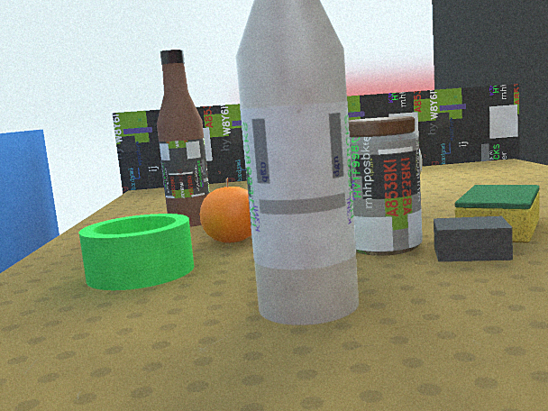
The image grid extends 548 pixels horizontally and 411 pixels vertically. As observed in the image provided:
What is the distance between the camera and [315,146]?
35.7 centimetres

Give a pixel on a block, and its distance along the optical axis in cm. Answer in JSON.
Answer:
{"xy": [472, 239], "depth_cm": 47.9}

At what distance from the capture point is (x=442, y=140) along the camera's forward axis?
1.151m

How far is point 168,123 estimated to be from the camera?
71.4cm

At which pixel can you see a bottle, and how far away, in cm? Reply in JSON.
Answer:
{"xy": [181, 142], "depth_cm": 71.7}

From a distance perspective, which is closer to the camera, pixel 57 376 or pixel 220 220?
pixel 57 376

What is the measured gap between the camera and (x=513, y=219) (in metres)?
0.525

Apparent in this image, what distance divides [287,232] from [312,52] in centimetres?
11.9

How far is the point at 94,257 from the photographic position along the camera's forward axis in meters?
0.495

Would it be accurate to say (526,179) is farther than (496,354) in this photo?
Yes

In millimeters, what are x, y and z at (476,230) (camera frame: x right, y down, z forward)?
(181, 22, 477)

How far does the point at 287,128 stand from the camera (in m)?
0.354

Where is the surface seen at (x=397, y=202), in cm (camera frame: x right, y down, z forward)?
(11.7, -0.3, 51.0)

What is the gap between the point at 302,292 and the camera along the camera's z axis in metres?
0.374

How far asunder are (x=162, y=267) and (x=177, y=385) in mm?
198

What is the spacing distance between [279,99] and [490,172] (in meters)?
0.757

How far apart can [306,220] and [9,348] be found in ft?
0.730

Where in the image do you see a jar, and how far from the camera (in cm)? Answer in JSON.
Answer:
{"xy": [386, 185], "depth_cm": 50.6}

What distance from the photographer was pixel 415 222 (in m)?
0.524
